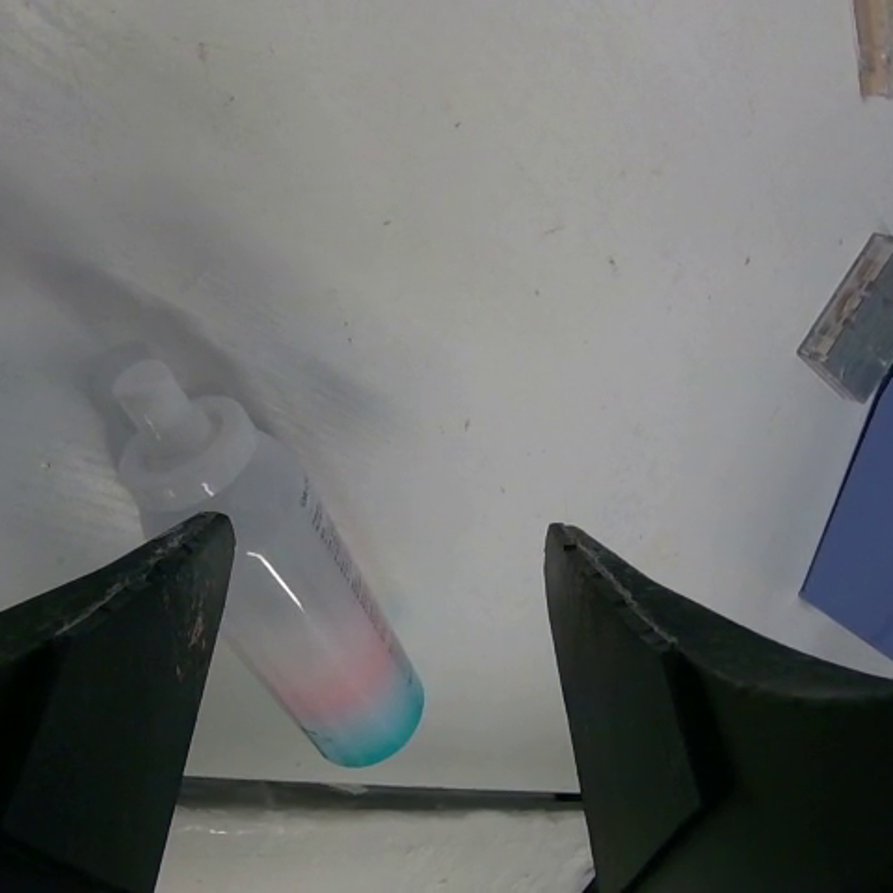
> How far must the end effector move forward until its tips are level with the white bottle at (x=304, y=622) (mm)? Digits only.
9
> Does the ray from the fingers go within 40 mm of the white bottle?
Nope.
